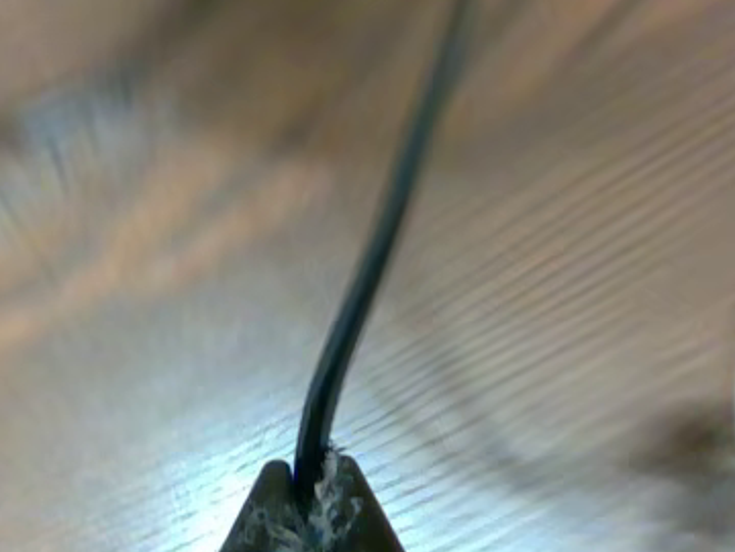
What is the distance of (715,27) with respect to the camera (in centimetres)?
19.2

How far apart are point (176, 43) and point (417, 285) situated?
0.325 ft

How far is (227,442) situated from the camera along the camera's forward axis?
0.653ft

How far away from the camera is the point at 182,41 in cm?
18.9

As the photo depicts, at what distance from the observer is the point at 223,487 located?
20.0 cm

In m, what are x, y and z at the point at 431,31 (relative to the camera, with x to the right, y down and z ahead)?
(0.017, -0.068, 0.191)

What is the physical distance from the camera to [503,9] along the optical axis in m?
0.191

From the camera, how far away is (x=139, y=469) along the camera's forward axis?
0.199 metres

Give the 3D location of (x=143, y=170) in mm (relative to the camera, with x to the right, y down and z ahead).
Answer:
(-67, -31, 192)

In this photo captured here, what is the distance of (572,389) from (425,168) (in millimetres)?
77

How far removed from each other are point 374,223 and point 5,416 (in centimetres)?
13.1

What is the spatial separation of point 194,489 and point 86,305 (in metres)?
0.066

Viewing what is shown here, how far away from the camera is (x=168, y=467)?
199 millimetres

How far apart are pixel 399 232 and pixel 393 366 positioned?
40 mm

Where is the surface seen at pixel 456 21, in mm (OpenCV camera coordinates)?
(24, -71, 190)

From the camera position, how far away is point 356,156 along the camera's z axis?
19.3 cm

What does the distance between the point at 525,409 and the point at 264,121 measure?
0.114 m

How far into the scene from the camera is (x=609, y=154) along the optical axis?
0.194 meters
